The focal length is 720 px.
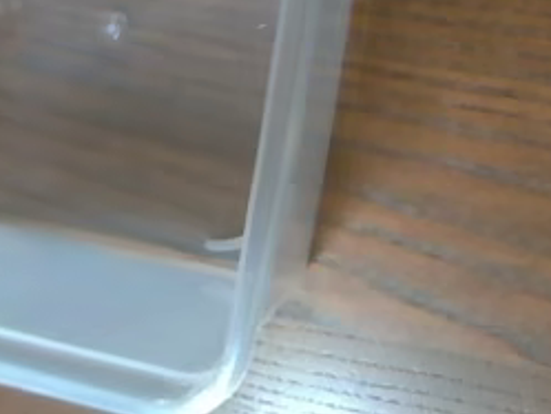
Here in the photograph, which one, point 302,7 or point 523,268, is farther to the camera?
point 523,268

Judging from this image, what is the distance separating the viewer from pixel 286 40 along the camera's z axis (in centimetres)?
14.6

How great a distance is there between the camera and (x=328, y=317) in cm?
25.1

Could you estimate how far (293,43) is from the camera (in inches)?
5.71

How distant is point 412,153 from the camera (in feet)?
0.780

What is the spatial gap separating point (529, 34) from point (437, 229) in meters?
0.070

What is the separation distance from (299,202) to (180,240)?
57 mm

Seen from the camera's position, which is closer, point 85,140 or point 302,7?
point 302,7

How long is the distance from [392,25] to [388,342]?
0.107 metres

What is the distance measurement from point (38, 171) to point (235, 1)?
10.1cm

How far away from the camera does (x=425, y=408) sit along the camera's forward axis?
244mm

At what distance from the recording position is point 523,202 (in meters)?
0.229

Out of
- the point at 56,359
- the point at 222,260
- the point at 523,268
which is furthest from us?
the point at 222,260

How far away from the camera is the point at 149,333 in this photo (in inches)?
7.71

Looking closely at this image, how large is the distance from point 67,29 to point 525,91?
16.8 centimetres

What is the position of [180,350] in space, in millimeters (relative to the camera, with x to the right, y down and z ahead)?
(-24, 36, 184)

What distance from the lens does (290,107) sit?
14.8 centimetres

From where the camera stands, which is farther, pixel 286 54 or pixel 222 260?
pixel 222 260

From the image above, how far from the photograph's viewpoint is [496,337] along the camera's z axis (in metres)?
0.235

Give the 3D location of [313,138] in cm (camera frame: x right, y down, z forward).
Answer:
(1.2, -2.2, 22.4)

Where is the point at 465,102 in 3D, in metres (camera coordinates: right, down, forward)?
(0.063, -0.034, 0.231)

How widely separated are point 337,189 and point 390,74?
0.141 feet

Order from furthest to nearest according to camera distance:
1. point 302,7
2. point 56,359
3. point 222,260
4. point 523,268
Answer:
point 222,260, point 523,268, point 56,359, point 302,7
